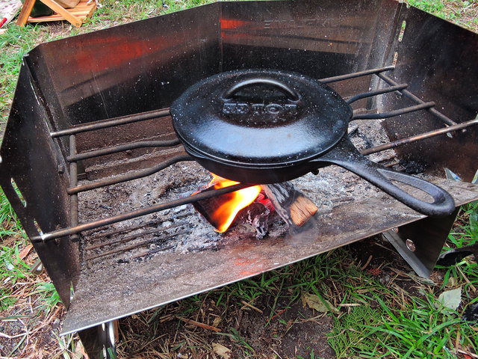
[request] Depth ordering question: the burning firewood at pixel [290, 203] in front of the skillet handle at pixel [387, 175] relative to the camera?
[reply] no
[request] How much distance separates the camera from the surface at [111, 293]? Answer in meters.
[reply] 0.705 meters, roughly.
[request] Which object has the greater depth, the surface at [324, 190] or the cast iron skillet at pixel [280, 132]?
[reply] Looks like the surface at [324, 190].
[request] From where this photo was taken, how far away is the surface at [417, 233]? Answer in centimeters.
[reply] About 87.7 centimeters from the camera.
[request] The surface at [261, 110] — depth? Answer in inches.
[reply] 27.3 inches, roughly.
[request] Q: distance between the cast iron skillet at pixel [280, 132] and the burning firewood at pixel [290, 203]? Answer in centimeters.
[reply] I get 20.1 centimeters.
